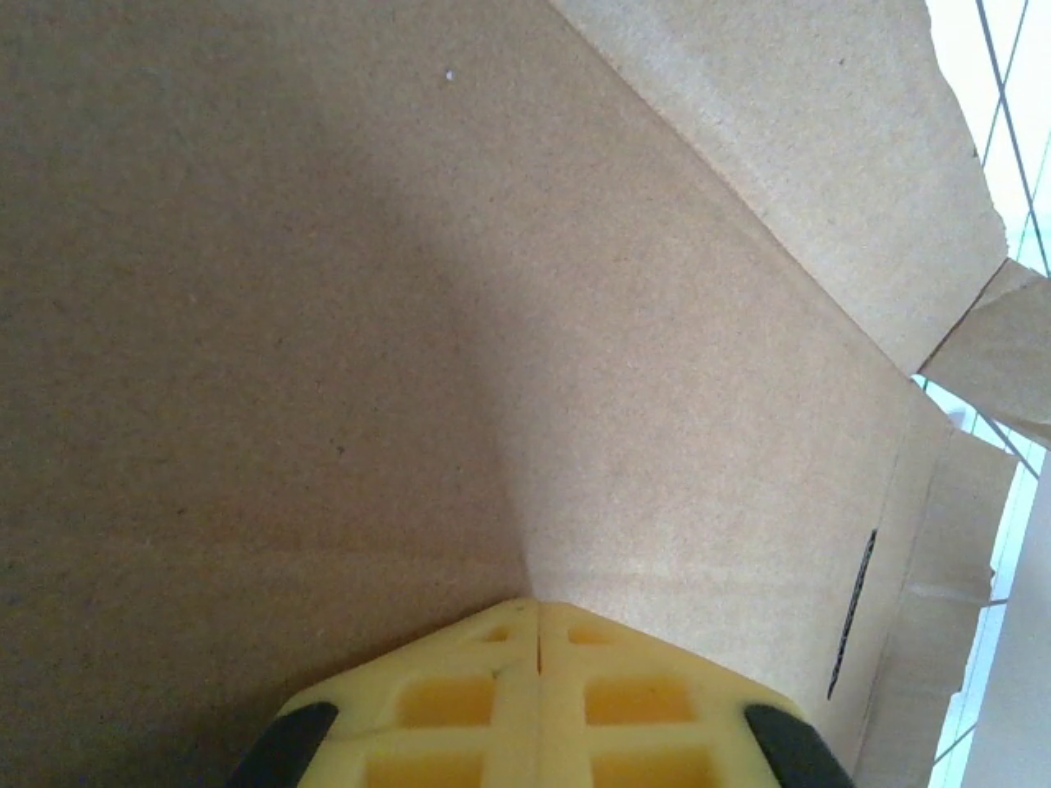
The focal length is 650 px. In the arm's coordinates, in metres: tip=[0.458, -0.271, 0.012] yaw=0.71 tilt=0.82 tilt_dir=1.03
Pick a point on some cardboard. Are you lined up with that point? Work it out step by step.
Cardboard: at (818, 105)
Spot straight below the gripper: (511, 622)
Offset right in the image ≈ 0.075 m
Offset up in the image ≈ 0.080 m
Image right, in the arm's axes = (cos(yaw), sin(yaw)) = (cos(0.71), sin(0.71)) = (0.758, 0.652)
Image up, in the arm's axes = (-sin(yaw), cos(yaw)) = (-0.652, 0.758)
Move = offset right · image right + offset up · image up = 0.075 · (0.758, 0.652) + 0.080 · (-0.652, 0.758) = (0.005, 0.110) m
New position = tip + move = (0.458, -0.271) + (0.005, 0.110) = (0.463, -0.161) m
Length of the move = √(0.005² + 0.110²) = 0.110 m
Lined up (within 0.02 m)? 0.110 ≥ 0.02, so no
